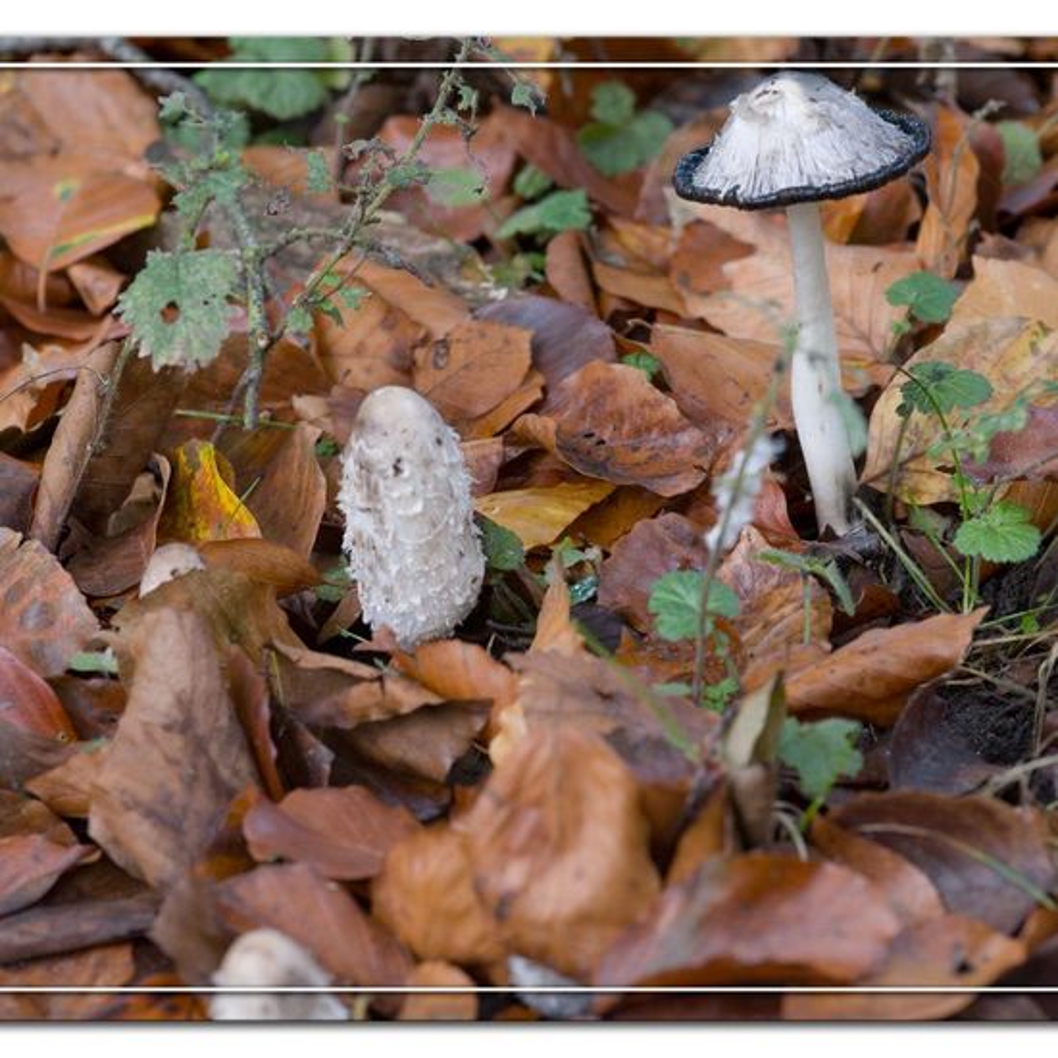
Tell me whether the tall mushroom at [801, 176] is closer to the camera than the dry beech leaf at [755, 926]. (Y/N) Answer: N
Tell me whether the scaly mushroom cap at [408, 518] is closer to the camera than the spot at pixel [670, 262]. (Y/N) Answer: Y
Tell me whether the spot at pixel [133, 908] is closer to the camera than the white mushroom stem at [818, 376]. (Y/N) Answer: Y
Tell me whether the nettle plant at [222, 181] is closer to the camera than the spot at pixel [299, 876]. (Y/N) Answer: N
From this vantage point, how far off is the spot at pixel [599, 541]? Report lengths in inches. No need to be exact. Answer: 29 in
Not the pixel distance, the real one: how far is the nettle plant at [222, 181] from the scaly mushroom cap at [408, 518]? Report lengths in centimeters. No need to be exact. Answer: 12 cm
